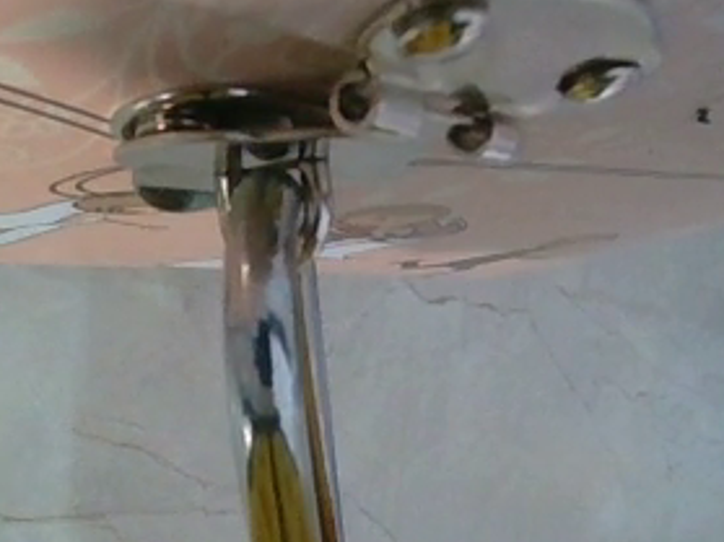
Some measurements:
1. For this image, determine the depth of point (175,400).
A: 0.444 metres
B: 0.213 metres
B
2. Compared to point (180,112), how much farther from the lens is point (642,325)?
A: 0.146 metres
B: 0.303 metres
B
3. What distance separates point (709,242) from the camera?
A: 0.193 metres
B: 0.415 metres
B
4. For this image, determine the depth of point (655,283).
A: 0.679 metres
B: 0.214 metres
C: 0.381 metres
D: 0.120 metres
C
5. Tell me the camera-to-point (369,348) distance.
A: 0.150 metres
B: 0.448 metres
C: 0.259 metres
C
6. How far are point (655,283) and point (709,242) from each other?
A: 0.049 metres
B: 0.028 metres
A
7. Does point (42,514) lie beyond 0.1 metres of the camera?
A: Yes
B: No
A
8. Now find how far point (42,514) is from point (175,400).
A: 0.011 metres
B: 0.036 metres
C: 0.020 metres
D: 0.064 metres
B
